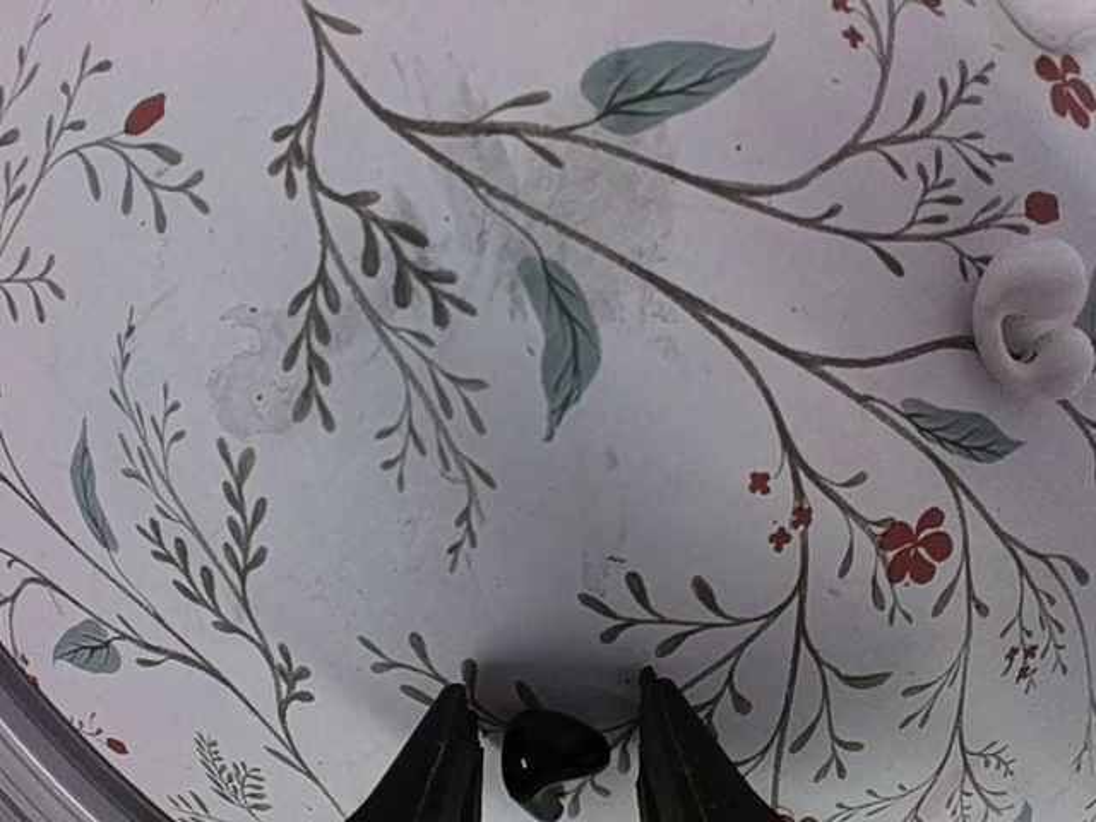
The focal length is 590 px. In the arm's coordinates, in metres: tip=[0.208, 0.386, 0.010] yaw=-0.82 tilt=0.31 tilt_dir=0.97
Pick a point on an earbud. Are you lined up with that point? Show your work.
Earbud: at (553, 752)
Going straight down, the gripper lands at: (557, 706)
Error right in the picture ≈ 0.000 m
Error up in the picture ≈ -0.008 m
Picture right, in the arm's axes = (cos(yaw), sin(yaw)) = (cos(-0.82), sin(-0.82)) = (0.682, -0.731)
Picture up, in the arm's axes = (-sin(yaw), cos(yaw)) = (0.731, 0.682)
Move = error right · picture right + error up · picture up = 0.000 · (0.682, -0.731) + (-0.008) · (0.731, 0.682) = (-0.006, -0.005) m
Target = tip + move = (0.208, 0.386) + (-0.006, -0.005) = (0.202, 0.381) m
Distance to move = √((-0.006)² + (-0.005)²) = 0.008 m
Lined up (within 0.02 m)? 0.008 < 0.02, so yes
